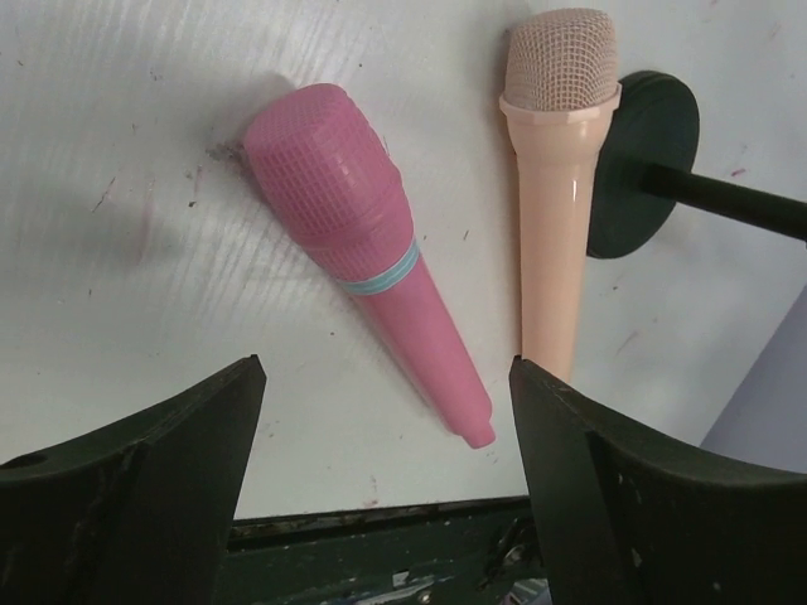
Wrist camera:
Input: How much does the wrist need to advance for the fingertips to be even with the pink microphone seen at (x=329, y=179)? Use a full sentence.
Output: Along where the gripper points, the separation between its tips and the pink microphone seen at (x=329, y=179) is 4.8 cm.
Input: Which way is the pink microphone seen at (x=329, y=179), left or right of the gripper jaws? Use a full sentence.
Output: Relative to the end effector, the pink microphone seen at (x=329, y=179) falls on the left.
